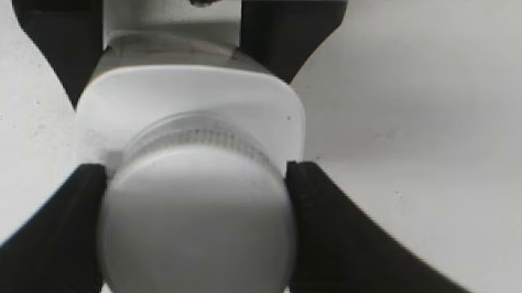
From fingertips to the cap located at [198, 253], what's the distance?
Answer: 0.024 m.
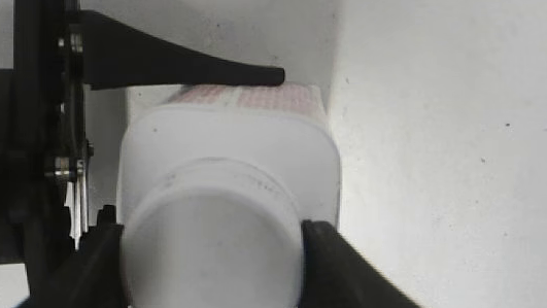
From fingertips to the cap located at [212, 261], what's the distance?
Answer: 0.024 m.
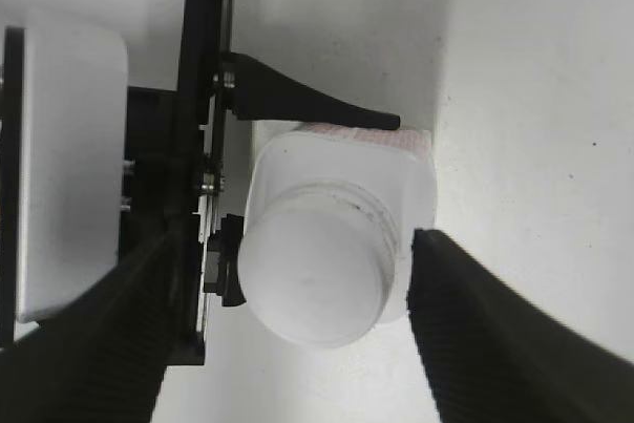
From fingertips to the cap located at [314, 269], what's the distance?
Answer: 0.004 m.
